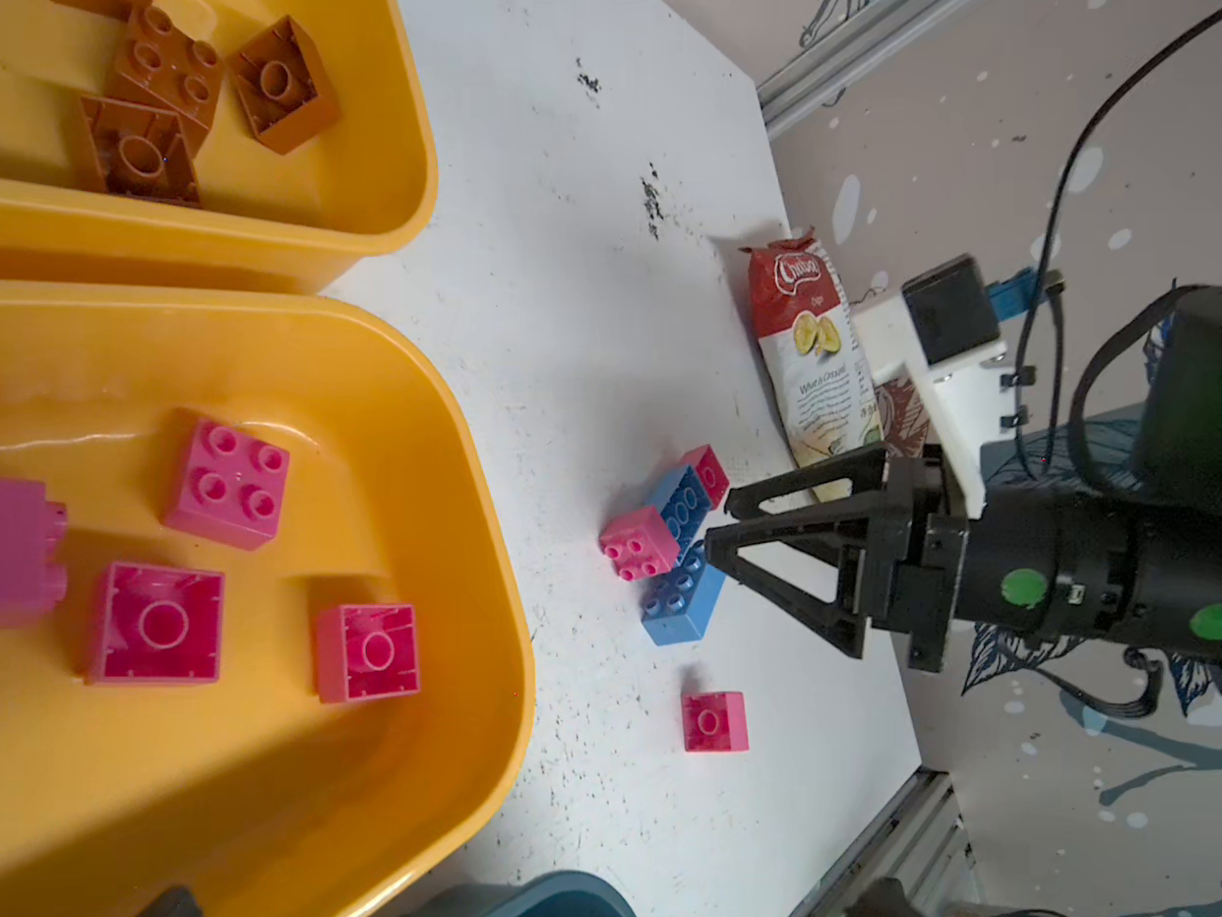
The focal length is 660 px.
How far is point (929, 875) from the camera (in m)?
0.605
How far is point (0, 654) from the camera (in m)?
0.184
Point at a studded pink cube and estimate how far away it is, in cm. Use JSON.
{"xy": [227, 500], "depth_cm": 21.7}
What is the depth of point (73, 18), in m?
0.233
